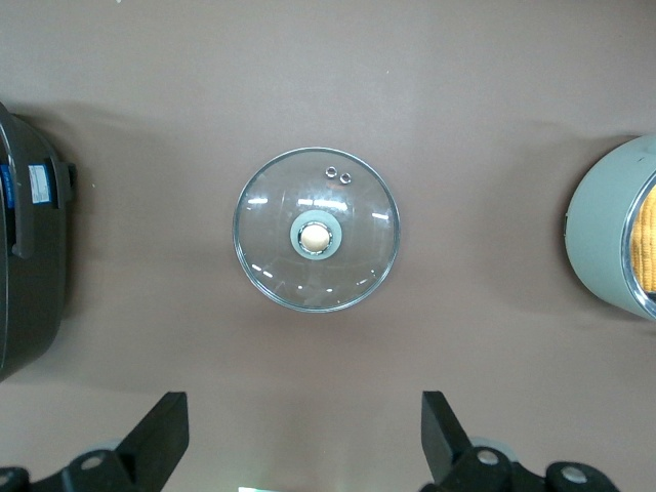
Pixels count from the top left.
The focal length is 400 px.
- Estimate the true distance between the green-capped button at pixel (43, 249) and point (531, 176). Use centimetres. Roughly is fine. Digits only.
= not in this picture
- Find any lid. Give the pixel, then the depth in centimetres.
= (317, 232), 56 centimeters
